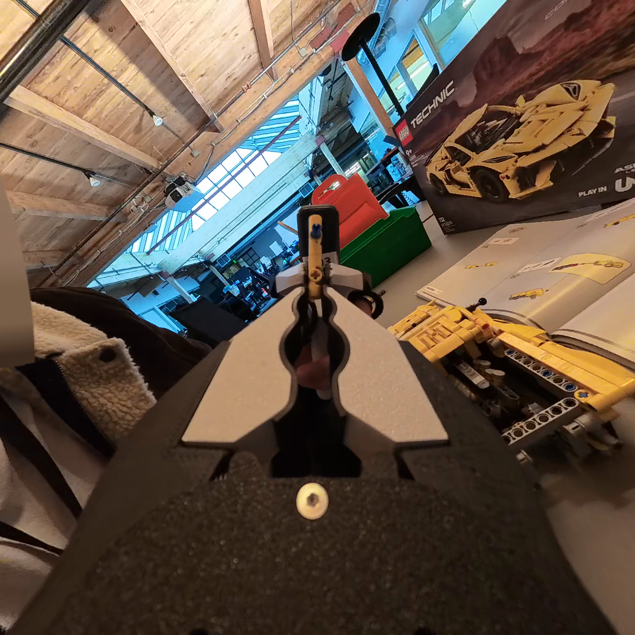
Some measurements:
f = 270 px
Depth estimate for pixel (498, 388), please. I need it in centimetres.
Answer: The depth is 19 cm.
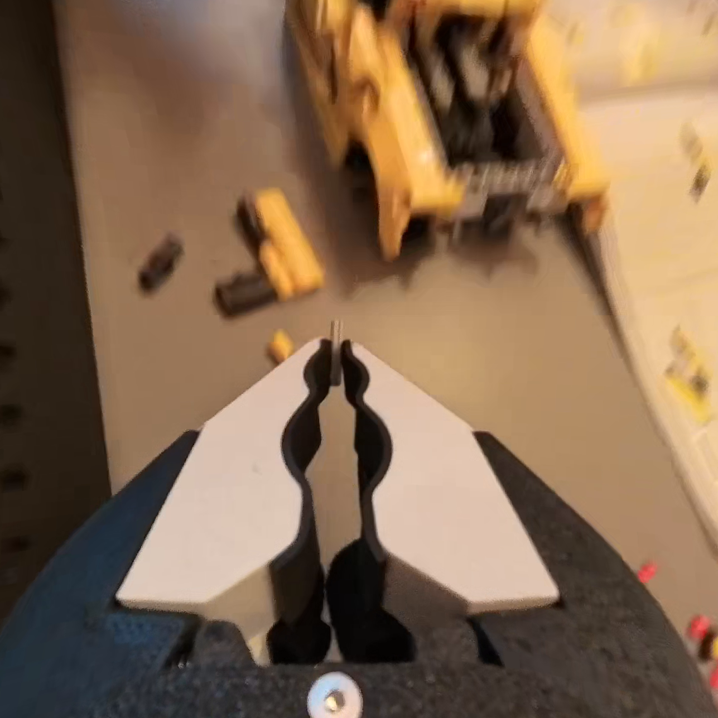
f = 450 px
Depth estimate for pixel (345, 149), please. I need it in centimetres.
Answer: The depth is 23 cm.
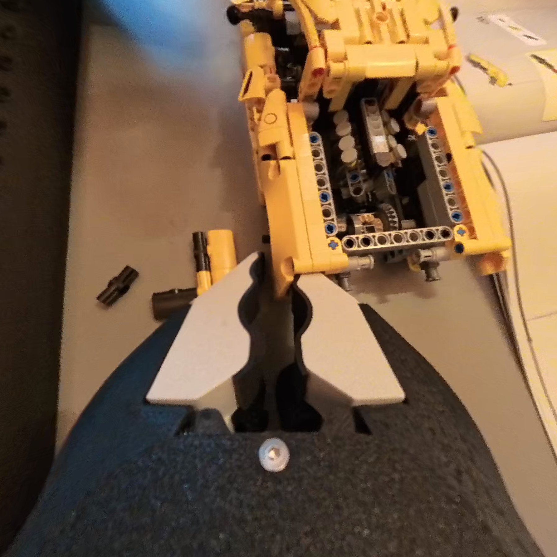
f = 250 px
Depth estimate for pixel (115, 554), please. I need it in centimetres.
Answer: The depth is 4 cm.
